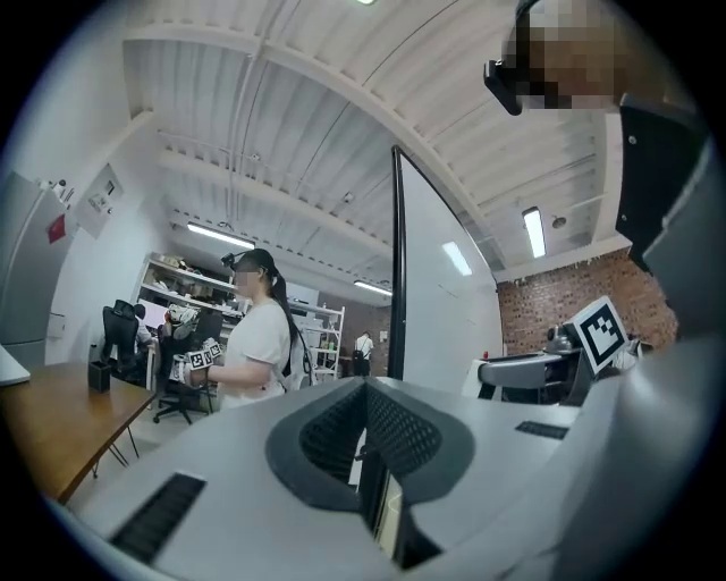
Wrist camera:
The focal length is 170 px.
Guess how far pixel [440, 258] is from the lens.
43 cm
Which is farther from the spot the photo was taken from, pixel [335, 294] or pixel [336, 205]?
pixel [335, 294]
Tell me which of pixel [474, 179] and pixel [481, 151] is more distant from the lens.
pixel [474, 179]
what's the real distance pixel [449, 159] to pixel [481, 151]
37 cm
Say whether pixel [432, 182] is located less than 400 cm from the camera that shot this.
yes
